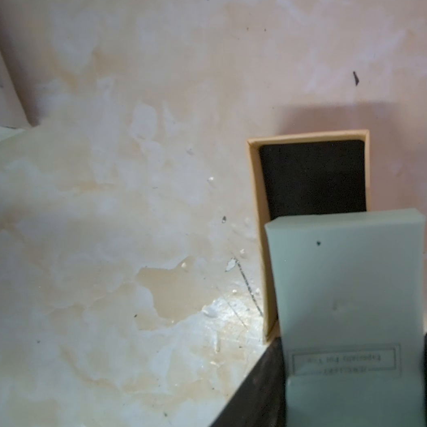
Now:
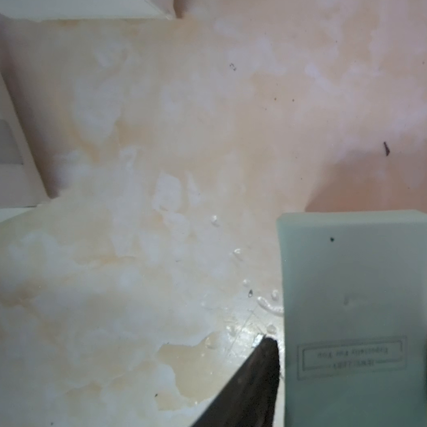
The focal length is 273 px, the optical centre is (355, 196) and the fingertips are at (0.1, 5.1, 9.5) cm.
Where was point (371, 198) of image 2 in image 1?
[340, 125]
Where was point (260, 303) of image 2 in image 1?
[234, 230]
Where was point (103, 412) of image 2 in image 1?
[86, 331]
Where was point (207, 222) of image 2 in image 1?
[182, 150]
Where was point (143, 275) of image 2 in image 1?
[122, 201]
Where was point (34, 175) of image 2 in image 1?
[15, 102]
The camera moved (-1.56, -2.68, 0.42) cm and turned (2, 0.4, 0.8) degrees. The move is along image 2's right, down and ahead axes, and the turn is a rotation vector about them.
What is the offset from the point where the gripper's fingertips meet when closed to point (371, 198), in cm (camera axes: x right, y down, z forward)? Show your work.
In image 1: (340, 125)
Lens distortion: small, but non-square pixels can throw off triangulation
Depth ~ 12.7 cm
Right of the camera = (x - centre x) * depth / focal length = (371 - 355) * 12.7 / 273 = 0.7 cm
Down from the camera = (y - centre y) * depth / focal length = (198 - 196) * 12.7 / 273 = 0.1 cm
Offset = (right, down, depth) - fingertips = (0.7, 0.1, 12.7) - (0.1, 5.1, 9.5) = (0.6, -5.0, 3.2) cm
Would the fingertips close on that exact spot? no
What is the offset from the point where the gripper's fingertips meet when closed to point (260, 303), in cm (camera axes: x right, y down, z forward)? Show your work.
In image 1: (234, 230)
Lens distortion: small
Without the rotation = (234, 230) rotated by (-2, -0.4, -0.8) degrees = (232, 242)
Disparity in y = 242 - 303 = -61 px
Pixels from centre = 242 - 196 = 46 px
Depth = (focal length * move down - pixels from centre * move ahead) / disparity = (273 * (-2.68) - 46 * 0.42) / (-61) = (-731.64 - 19.32) / (-61) = -750.96 / (-61) = 12.3 cm
Right of the camera ~ -4.3 cm
Down from the camera ~ 4.5 cm
Offset = (right, down, depth) - fingertips = (-4.3, 4.5, 12.3) - (0.1, 5.1, 9.5) = (-4.4, -0.6, 2.8) cm
Would the fingertips close on that exact spot? no
